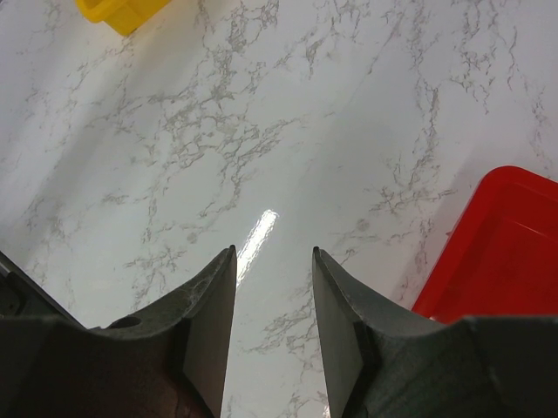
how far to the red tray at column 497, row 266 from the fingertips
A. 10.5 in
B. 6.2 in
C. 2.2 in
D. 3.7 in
A. 10.5 in

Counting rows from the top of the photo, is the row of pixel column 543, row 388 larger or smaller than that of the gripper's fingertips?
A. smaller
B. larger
B. larger

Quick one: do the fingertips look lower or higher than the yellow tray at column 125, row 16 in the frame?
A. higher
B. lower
B. lower

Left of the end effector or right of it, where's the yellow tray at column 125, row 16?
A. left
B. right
A. left

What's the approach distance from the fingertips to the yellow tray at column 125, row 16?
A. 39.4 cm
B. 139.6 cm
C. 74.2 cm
A. 39.4 cm

